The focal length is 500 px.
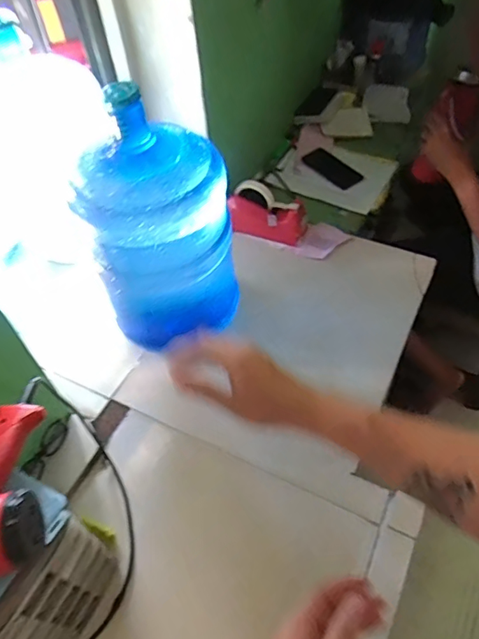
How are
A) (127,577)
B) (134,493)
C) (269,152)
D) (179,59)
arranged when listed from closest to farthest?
(127,577), (134,493), (179,59), (269,152)

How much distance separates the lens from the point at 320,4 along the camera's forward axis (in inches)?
52.26

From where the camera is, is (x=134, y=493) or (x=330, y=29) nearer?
(x=134, y=493)

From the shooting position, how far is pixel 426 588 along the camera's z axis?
1.14m

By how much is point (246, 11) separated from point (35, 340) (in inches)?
31.35

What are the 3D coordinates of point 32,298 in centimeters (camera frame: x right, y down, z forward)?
(-44.3, -4.4, 108.0)

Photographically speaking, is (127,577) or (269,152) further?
(269,152)

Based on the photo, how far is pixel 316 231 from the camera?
1.13 m

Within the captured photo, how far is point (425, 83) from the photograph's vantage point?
1553 mm

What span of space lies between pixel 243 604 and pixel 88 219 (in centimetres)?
61.1

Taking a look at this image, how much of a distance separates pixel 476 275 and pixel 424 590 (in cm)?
73.0

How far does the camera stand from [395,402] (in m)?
1.50

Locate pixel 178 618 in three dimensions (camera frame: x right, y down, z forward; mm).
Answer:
(-86, 421, 708)

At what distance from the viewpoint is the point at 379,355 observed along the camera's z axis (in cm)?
90.7

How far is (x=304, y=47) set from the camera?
1369 millimetres

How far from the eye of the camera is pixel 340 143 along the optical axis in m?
1.35

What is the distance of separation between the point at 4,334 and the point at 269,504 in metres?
0.48

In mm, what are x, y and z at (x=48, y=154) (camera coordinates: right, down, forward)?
(-380, -330, 1003)

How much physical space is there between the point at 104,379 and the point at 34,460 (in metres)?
0.32

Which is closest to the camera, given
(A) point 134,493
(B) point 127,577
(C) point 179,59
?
(B) point 127,577

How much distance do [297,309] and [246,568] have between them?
0.46 metres

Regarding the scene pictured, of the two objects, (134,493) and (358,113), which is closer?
(134,493)

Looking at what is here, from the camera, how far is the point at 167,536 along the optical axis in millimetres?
785
